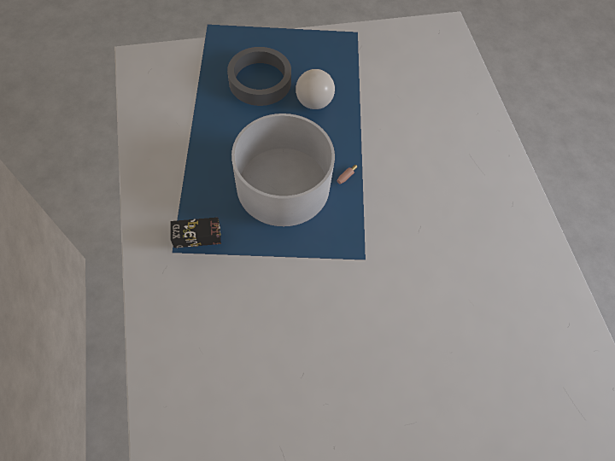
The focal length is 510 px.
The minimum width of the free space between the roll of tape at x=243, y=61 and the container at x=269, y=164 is 7.9 cm.
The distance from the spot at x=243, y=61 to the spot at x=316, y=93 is 14.4 cm.
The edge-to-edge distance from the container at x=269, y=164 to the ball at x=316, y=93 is 6.2 cm.
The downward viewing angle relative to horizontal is 63 deg.
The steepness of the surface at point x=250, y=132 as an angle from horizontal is 89 deg.
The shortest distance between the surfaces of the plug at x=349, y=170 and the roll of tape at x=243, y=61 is 15.7 cm.
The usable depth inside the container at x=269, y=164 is 7.1 cm.
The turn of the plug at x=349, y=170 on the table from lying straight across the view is 48 deg.
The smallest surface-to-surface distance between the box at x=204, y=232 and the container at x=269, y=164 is 4.0 cm.
